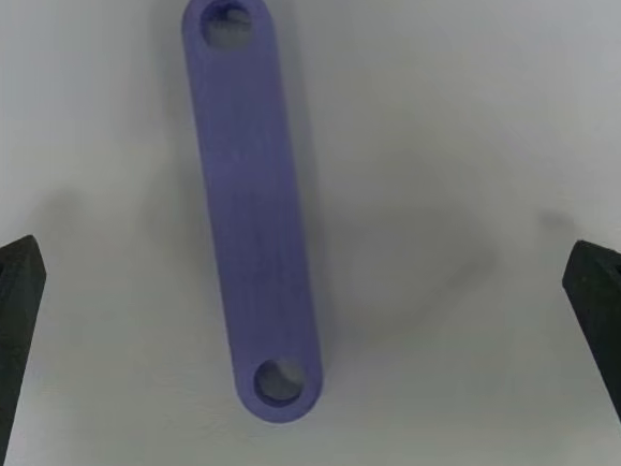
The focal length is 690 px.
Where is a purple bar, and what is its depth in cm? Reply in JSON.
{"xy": [251, 204], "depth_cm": 13.8}
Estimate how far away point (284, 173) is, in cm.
13.7
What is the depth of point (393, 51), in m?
0.140
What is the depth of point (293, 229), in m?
0.137
